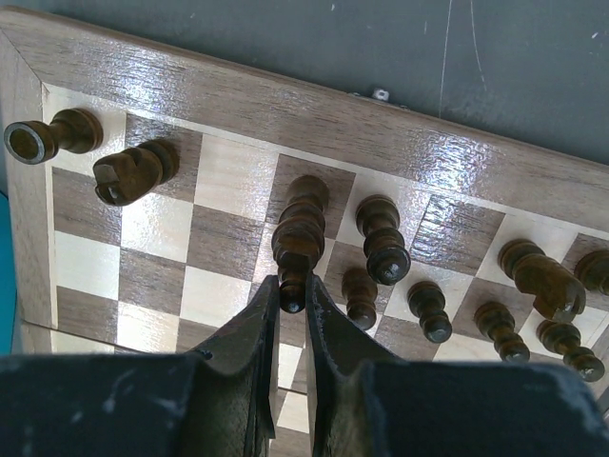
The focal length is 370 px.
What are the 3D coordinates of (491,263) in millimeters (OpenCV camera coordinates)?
(78, 13, 155)

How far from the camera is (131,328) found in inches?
7.28

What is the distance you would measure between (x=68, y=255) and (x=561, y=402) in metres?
0.191

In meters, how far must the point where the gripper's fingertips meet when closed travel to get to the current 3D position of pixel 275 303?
0.036

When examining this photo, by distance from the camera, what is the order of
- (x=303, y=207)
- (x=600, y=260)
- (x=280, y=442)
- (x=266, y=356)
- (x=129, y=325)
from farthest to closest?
(x=280, y=442)
(x=129, y=325)
(x=600, y=260)
(x=303, y=207)
(x=266, y=356)

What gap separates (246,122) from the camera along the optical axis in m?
0.141

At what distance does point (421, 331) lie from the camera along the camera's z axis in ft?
0.564

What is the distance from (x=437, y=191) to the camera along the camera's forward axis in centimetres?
14.5

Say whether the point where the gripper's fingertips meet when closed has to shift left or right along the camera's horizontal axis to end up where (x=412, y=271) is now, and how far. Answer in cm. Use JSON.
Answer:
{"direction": "right", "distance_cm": 5.0}

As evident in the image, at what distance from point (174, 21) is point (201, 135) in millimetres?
51

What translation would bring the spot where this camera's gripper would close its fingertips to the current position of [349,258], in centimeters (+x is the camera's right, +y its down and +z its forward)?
(2.3, -0.9, 1.1)

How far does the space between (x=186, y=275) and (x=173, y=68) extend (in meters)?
0.087

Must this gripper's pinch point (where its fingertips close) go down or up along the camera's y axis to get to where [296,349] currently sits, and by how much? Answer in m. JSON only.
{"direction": "down", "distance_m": 0.037}

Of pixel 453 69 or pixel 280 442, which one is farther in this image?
pixel 280 442

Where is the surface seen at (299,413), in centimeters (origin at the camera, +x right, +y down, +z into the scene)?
(-0.3, 9.8, 19.9)

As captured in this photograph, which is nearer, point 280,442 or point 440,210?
point 440,210

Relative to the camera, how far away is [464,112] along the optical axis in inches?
6.13

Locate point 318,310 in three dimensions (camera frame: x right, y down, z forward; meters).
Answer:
(0.004, 0.022, 0.106)

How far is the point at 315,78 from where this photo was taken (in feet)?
0.508

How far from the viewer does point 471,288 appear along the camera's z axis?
0.527ft

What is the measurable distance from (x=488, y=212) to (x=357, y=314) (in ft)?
0.216

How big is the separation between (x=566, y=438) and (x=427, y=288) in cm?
12.9

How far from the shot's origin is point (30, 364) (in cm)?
3.4

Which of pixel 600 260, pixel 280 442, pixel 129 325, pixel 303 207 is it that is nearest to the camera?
pixel 303 207

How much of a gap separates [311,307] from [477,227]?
0.082 m

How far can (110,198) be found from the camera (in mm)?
117

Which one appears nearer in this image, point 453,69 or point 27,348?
point 453,69
